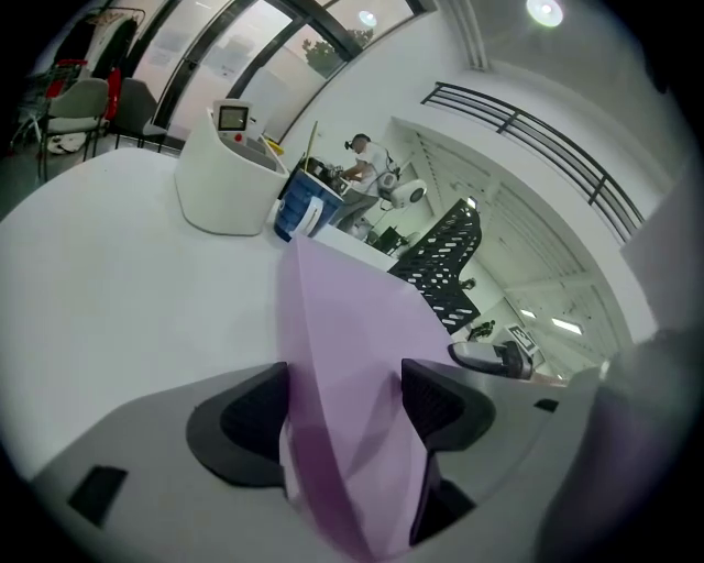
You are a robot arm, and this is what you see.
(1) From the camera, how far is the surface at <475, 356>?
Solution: 0.16 m
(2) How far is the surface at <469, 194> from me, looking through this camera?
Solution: 3.01 m
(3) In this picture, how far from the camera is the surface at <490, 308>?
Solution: 4.44 m
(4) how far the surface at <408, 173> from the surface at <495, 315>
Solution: 5.15 m
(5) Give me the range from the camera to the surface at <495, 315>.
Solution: 4.33 m
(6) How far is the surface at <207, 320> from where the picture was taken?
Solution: 0.09 m
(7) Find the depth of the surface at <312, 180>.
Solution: 0.18 m
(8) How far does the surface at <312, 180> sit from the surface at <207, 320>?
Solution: 0.18 m
